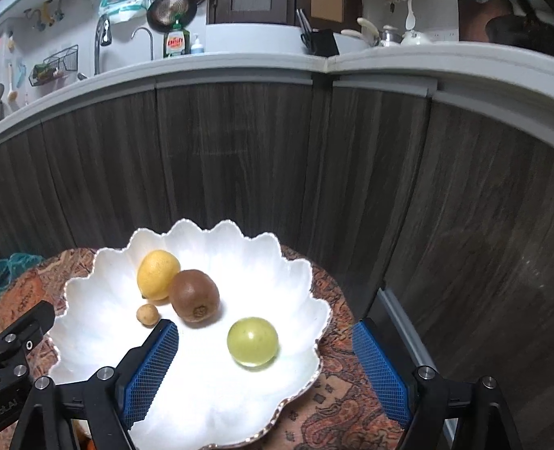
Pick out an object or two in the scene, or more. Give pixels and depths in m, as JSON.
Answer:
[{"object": "lemon", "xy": [158, 274], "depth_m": 0.257}, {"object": "white scalloped bowl", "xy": [196, 399], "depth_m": 0.180}, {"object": "green apple", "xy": [252, 341], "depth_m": 0.202}, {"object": "small brown fruit", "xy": [148, 314], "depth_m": 0.235}, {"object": "kiwi", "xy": [194, 295], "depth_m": 0.235}]

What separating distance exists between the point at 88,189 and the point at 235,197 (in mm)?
462

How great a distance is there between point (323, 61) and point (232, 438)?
70.3 centimetres

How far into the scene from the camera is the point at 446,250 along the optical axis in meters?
0.260

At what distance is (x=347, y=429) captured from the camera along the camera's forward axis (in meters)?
0.161

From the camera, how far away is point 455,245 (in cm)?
24.5

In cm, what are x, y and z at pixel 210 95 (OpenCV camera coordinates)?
(-15.9, -32.8, 54.9)

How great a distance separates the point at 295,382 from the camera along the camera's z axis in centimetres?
16.2

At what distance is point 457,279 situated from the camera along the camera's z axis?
0.239 metres

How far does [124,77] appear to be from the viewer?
0.455 m

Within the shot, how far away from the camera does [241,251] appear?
0.310m

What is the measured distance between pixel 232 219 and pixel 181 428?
0.625m

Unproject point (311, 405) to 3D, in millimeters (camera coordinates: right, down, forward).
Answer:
(34, 162, 183)

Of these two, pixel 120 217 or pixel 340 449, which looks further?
pixel 120 217

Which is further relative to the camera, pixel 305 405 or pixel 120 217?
pixel 120 217

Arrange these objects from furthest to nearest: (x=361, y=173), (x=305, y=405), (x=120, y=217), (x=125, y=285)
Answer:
(x=120, y=217), (x=361, y=173), (x=125, y=285), (x=305, y=405)

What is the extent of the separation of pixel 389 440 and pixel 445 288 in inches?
7.66

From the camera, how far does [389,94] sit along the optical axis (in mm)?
337
